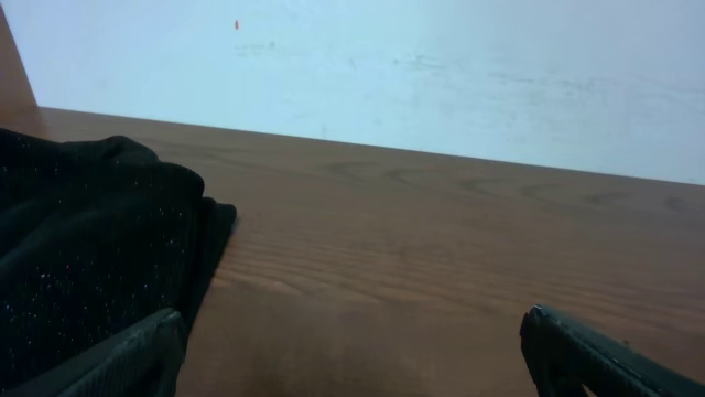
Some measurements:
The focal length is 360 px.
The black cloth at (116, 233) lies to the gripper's left.
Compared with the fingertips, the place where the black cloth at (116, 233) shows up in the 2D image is higher.
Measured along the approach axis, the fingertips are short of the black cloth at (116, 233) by 0.15 meters.
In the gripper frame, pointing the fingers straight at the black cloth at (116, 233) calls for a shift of 0.17 meters left and 0.06 meters down.
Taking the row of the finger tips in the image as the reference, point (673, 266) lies above it.
